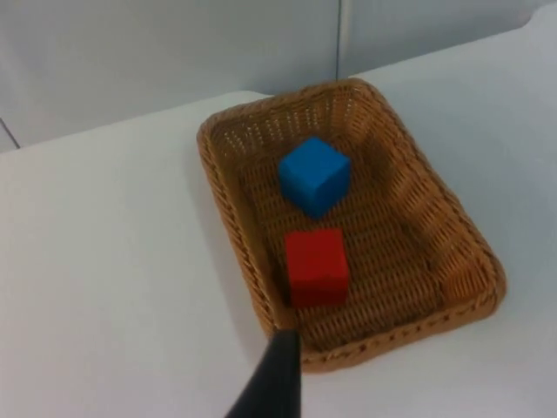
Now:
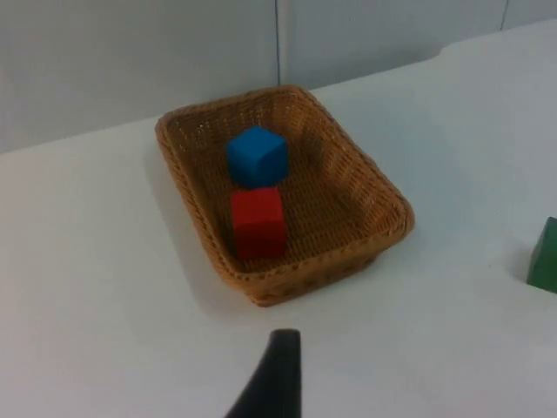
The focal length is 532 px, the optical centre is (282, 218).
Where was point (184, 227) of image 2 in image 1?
[230, 255]
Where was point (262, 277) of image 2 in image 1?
[324, 359]
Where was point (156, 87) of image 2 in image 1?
[196, 71]
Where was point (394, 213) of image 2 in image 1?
[481, 273]
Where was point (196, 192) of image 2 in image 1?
[245, 227]
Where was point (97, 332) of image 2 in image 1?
[136, 389]
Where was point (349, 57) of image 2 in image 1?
[421, 28]
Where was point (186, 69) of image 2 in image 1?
[231, 50]
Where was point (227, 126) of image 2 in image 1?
[279, 128]
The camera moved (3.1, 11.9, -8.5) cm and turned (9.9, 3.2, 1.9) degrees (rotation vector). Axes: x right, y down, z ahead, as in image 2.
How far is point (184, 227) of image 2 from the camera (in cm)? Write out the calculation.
Match in image 1: (230, 255)
Lens distortion: small
Corrected for the turn = (230, 255) rotated by (-9.9, -3.2, -1.9) degrees = (201, 352)
Shift in y = 352 - 227 = 125 px
Pixels from centre = 352 - 218 = 134 px
Depth = (focal length · move down - pixels from centre · move ahead) / shift = (532 · 11.9 - 134 · (-8.5)) / 125 = (6330.8 - (-1139)) / 125 = 7469.8 / 125 = 59.8 cm
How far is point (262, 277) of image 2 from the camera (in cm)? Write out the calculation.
Match in image 1: (324, 359)
Lens distortion: small
Corrected for the turn = (324, 359) rotated by (-9.9, -3.2, -1.9) degrees = (302, 461)
Shift in y = 461 - 277 = 184 px
Pixels from centre = 461 - 218 = 243 px
Depth = (focal length · move down - pixels from centre · move ahead) / shift = (532 · 11.9 - 243 · (-8.5)) / 184 = (6330.8 - (-2065.5)) / 184 = 8396.3 / 184 = 45.6 cm
